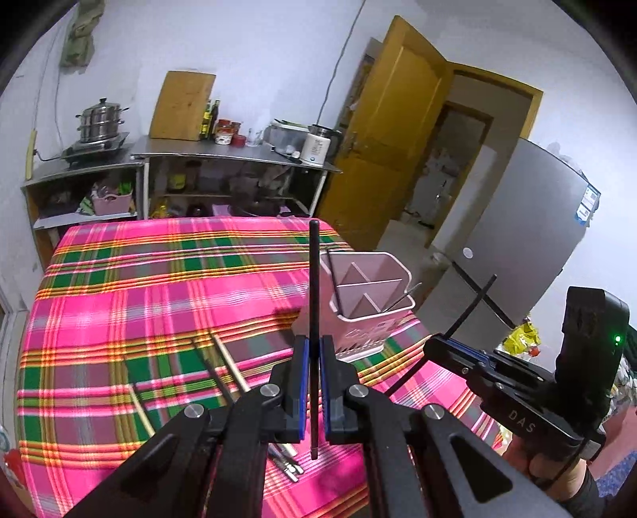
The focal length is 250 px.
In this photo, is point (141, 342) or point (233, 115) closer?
point (141, 342)

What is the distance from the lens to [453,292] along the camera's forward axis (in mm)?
1139

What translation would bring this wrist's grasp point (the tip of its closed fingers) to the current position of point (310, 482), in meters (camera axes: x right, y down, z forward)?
(-0.006, 0.201, 0.080)

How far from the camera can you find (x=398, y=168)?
5.835 ft

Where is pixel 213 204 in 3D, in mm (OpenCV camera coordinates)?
(-662, -483, 1446)

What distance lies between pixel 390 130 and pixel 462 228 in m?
1.775

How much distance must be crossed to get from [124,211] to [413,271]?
242.9 centimetres

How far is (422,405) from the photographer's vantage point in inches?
13.37

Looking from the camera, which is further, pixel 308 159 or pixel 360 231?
pixel 360 231

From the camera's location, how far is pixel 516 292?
0.844 m

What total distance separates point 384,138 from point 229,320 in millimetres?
1682

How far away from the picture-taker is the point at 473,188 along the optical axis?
2.364m

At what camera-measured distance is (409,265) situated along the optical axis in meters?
2.424

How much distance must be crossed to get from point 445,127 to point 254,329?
3926mm

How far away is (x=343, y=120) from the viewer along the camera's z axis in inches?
62.63

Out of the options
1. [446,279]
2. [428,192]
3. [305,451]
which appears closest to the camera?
[305,451]

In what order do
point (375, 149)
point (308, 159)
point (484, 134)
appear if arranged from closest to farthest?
point (308, 159) < point (375, 149) < point (484, 134)

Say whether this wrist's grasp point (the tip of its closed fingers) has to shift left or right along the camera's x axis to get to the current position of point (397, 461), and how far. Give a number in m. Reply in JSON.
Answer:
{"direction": "right", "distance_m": 0.021}

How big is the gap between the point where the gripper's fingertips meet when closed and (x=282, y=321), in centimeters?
27.2

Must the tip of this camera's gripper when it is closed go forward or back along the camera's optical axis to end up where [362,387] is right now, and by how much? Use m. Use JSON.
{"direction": "back", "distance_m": 0.052}

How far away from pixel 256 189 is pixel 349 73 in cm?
115.5

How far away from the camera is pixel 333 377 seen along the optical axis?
87mm

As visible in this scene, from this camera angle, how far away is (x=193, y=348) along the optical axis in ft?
0.990

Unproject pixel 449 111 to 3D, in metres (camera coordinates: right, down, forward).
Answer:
(1.877, -2.354, 2.454)

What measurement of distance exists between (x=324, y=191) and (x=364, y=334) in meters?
1.457

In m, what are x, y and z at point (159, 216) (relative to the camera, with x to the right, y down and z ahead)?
(-0.944, -0.375, 1.231)

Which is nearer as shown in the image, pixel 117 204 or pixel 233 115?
pixel 117 204
